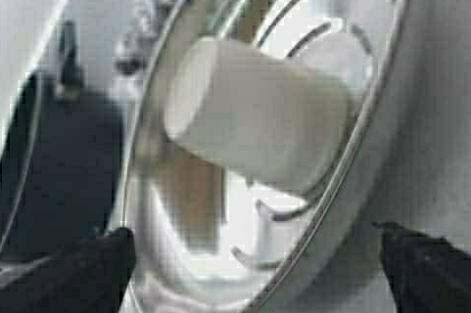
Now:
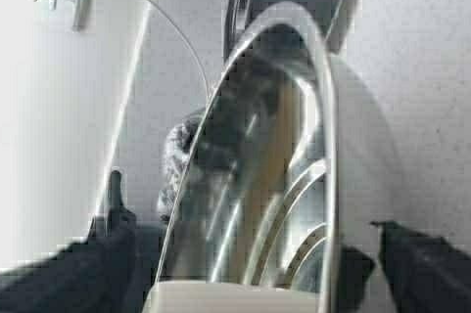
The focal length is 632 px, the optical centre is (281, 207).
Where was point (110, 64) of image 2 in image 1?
out of view
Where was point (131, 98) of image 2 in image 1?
out of view
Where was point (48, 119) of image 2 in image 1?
out of view
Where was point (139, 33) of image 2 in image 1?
out of view
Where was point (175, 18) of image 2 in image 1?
out of view
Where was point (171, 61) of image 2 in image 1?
out of view
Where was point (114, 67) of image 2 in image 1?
out of view
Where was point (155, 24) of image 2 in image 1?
out of view
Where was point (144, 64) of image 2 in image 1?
out of view
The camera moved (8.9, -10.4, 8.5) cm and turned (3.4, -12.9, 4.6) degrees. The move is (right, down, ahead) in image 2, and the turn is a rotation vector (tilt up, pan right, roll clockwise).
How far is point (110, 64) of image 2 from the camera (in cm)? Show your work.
In image 1: out of view, so can't triangulate
Depth ≈ 62.2 cm
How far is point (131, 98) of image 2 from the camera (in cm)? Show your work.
In image 1: out of view, so can't triangulate
Depth ≈ 64.1 cm
